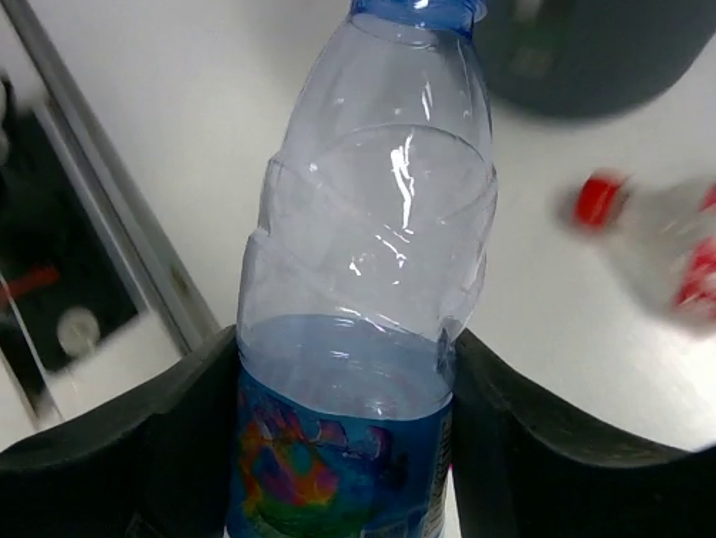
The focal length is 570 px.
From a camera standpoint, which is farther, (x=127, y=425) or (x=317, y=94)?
(x=317, y=94)

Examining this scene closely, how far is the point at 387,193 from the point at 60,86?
415 mm

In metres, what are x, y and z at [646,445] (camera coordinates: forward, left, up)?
(0.069, -0.036, -0.022)

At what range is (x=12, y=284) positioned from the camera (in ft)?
1.269

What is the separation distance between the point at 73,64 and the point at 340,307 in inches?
16.56

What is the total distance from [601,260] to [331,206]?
9.67 inches

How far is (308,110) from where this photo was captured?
12.1cm

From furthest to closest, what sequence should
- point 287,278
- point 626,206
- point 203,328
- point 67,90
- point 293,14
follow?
point 67,90
point 293,14
point 203,328
point 626,206
point 287,278

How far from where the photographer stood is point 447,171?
0.376 feet

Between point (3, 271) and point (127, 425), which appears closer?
point (127, 425)

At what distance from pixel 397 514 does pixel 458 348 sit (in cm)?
3.6

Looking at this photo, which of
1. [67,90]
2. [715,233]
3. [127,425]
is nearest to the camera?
[127,425]

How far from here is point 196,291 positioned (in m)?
0.365

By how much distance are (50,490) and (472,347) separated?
85 mm

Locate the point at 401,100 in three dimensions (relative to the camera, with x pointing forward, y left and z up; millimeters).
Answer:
(114, -9, 34)

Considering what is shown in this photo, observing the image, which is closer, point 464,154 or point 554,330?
point 464,154

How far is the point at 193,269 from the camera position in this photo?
0.369 m

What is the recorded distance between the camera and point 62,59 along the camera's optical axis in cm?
43.7

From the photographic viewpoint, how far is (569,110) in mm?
313

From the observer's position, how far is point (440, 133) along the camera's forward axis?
4.51 inches

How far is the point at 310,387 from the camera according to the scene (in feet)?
0.352

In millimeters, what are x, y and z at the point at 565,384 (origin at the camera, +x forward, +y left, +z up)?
(303, -112, -62)

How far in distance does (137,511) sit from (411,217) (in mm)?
70
